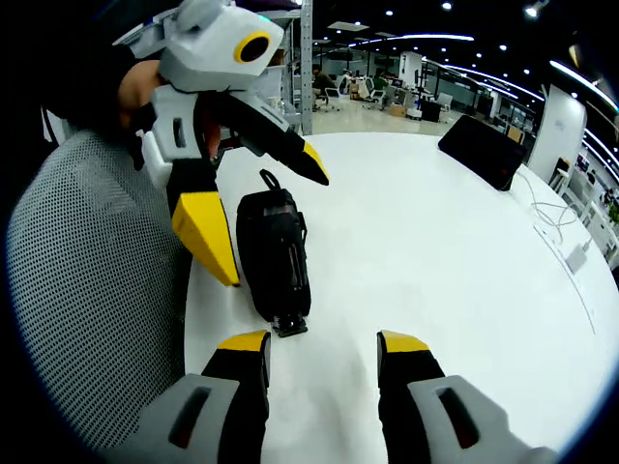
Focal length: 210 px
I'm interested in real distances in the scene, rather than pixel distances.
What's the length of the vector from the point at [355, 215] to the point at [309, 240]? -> 7.1 centimetres
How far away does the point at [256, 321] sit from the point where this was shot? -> 16.3 centimetres
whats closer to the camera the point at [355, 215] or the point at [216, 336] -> the point at [216, 336]
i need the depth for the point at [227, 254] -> 8.3 centimetres
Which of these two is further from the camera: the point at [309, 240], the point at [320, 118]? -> the point at [320, 118]
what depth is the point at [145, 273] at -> 15.0 centimetres
